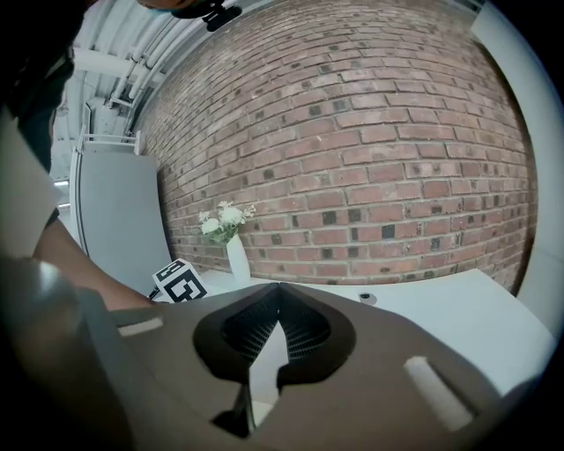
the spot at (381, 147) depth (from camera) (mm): 306
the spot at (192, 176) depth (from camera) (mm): 602
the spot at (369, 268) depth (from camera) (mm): 376
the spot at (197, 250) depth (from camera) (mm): 685
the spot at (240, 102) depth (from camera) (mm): 435
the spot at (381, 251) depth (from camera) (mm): 356
